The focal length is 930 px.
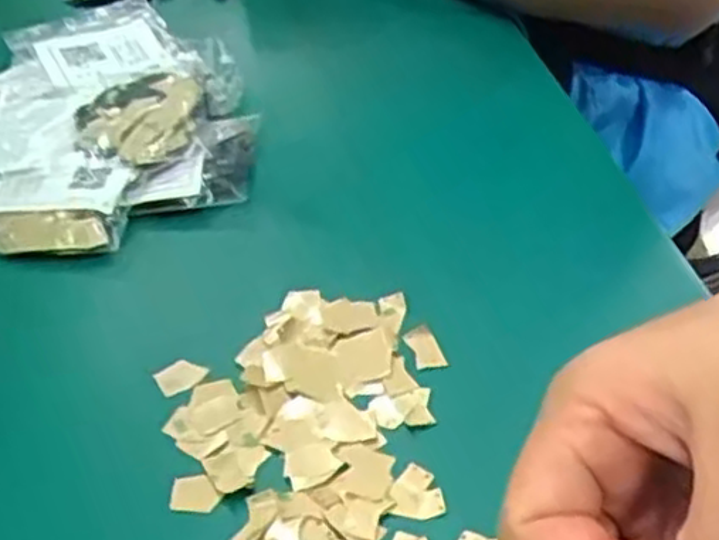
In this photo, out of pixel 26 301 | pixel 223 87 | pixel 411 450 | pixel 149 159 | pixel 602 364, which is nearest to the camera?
pixel 602 364

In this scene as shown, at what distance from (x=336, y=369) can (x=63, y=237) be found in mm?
133

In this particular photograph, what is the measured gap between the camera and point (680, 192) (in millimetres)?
663

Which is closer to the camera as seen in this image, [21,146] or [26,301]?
[26,301]

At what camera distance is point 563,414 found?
224 millimetres

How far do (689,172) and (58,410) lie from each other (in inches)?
19.11

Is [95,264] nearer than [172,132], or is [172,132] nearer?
[95,264]

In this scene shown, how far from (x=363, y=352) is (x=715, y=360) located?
154mm

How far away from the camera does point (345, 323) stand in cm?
35.3

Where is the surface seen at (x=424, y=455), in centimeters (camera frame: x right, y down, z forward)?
(2.2, 6.1, 30.5)

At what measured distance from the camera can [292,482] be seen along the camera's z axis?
0.977 ft

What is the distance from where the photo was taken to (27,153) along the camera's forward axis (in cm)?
43.2

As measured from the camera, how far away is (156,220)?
0.409 metres

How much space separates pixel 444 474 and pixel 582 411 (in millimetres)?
86

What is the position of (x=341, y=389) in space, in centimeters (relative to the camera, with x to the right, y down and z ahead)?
(-0.6, 4.2, 33.1)

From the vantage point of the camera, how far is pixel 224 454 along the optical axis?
31.1 cm

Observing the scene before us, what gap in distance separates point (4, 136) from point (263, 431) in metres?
0.213

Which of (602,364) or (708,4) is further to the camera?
(708,4)

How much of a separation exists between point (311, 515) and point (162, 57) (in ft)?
0.922

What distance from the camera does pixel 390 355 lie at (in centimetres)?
34.1

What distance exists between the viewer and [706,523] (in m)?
0.188

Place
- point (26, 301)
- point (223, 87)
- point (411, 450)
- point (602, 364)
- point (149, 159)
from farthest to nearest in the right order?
point (223, 87)
point (149, 159)
point (26, 301)
point (411, 450)
point (602, 364)

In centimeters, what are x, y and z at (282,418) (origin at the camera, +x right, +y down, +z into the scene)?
(-2.6, 5.1, 31.9)
